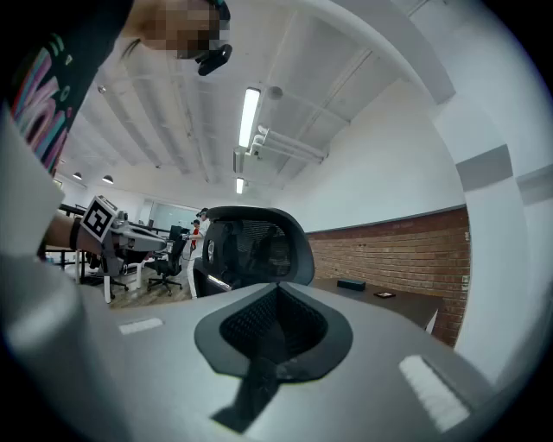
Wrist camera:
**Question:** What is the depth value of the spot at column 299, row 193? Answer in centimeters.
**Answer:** About 309 centimeters.

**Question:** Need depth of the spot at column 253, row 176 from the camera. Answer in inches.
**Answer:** About 146 inches.

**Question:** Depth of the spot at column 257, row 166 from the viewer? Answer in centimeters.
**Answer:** About 314 centimeters.

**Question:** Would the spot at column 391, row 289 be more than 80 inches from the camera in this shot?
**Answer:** No.

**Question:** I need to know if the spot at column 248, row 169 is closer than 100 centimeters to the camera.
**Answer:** No.

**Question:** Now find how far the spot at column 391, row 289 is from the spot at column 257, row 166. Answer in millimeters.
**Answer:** About 3383 millimeters.

